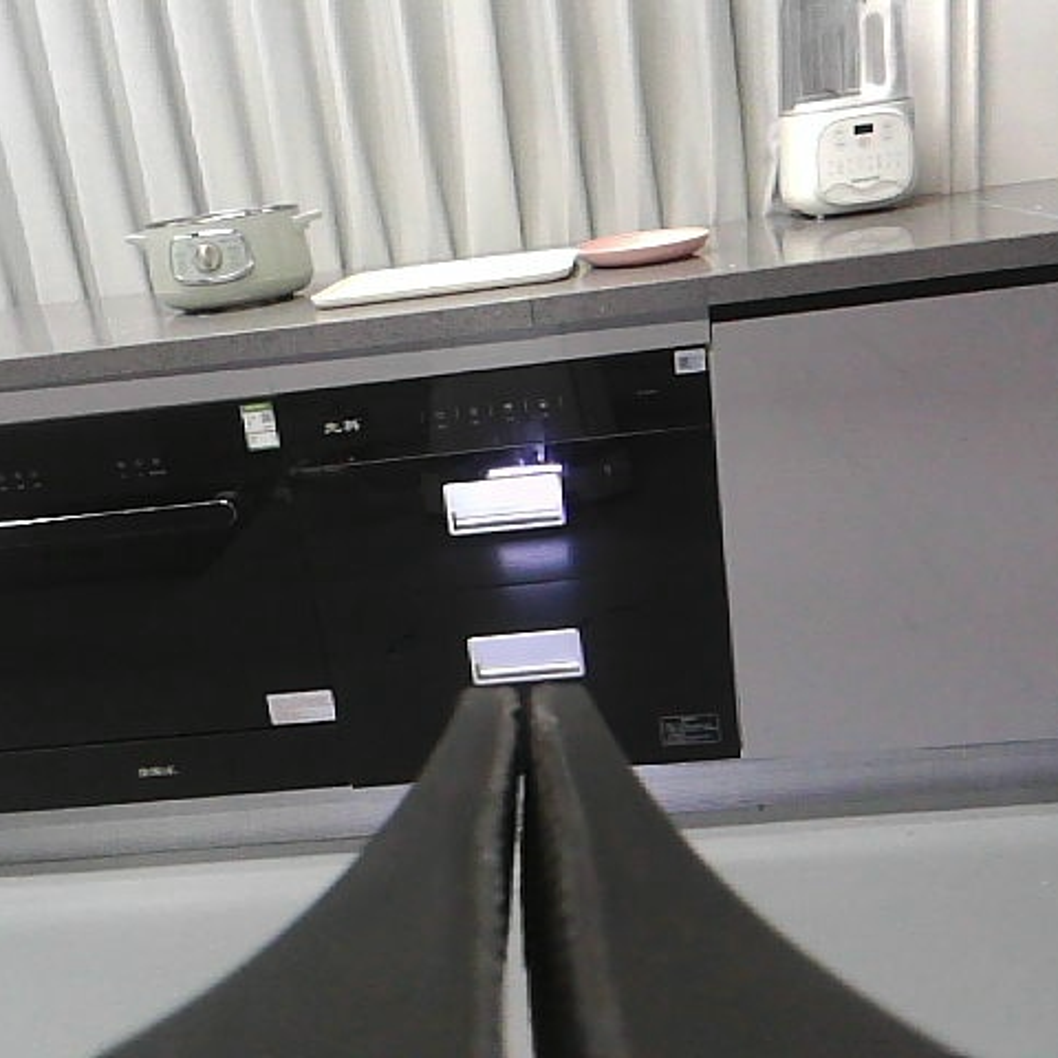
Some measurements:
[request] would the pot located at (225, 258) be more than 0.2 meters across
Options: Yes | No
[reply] No
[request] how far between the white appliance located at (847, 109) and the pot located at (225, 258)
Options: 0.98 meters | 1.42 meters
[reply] 0.98 meters
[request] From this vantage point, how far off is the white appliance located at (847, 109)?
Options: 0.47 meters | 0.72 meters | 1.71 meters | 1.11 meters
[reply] 1.71 meters
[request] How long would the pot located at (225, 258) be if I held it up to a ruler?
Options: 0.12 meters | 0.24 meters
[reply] 0.24 meters
